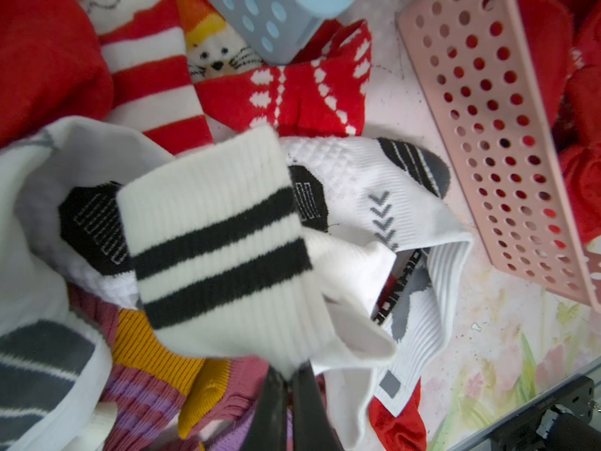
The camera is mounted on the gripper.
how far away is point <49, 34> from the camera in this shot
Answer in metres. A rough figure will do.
around 0.10 m
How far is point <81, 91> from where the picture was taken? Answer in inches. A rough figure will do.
around 4 in
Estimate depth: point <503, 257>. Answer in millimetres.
around 272 mm
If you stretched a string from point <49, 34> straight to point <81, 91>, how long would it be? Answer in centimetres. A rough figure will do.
around 2 cm
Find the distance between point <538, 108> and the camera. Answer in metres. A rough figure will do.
around 0.16 m
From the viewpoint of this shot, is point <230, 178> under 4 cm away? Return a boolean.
false
